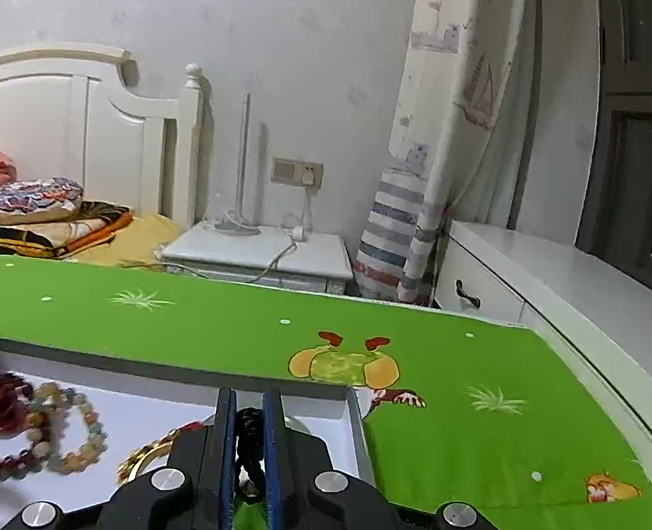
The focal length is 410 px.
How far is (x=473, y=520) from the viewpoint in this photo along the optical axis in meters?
0.064

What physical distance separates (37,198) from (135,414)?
102.5cm

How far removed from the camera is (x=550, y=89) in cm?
85.1

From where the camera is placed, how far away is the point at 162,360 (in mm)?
319

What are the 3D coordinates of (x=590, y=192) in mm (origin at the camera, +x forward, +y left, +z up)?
(913, -705, 199)

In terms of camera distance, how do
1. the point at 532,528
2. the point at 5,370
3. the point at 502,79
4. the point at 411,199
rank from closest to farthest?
the point at 532,528
the point at 5,370
the point at 502,79
the point at 411,199

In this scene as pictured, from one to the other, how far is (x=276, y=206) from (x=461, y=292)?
816 millimetres

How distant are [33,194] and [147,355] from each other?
38.19 inches

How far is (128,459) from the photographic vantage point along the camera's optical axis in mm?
202

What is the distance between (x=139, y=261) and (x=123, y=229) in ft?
0.773

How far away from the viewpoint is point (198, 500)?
0.068 metres

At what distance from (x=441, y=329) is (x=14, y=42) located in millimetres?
1836

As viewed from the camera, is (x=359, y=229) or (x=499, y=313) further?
(x=359, y=229)

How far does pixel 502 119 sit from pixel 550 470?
80.1 cm

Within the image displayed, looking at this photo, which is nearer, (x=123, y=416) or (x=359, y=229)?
(x=123, y=416)

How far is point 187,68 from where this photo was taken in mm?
1221

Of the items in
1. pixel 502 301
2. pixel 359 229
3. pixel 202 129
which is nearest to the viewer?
pixel 502 301

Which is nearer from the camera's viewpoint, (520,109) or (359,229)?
(520,109)

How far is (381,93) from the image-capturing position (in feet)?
4.312

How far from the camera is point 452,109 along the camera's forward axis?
804mm

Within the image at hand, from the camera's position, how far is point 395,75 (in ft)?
4.248

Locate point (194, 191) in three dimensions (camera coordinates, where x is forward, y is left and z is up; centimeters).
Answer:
(137.7, 45.1, 26.3)

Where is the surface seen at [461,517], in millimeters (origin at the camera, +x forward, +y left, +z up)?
(66, -28, -47)
